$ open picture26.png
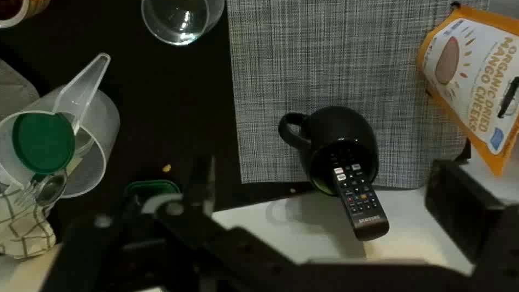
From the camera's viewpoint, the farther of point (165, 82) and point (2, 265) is point (2, 265).
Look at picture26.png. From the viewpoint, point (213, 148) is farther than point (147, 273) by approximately 50.7 cm.
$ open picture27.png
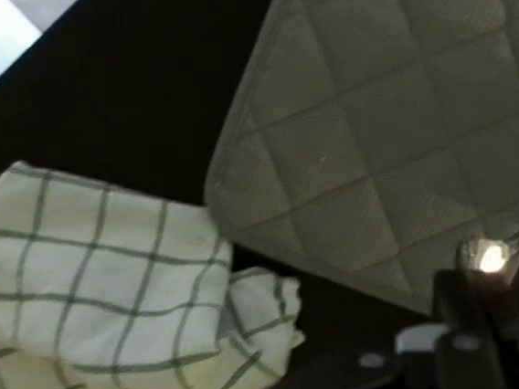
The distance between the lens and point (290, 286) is 43.2 cm.
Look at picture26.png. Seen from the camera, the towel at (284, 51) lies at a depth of 54.1 cm.
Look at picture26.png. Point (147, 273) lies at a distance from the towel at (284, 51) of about 46.1 cm.
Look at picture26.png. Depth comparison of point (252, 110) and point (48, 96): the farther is point (252, 110).
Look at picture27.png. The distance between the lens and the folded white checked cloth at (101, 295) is 40.4 cm.
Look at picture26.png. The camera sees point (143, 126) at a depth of 60.0 cm.
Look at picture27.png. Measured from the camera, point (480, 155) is 40.6 cm away.
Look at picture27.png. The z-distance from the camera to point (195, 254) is 42.5 cm.
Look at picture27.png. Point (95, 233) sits 43.0 cm from the camera.
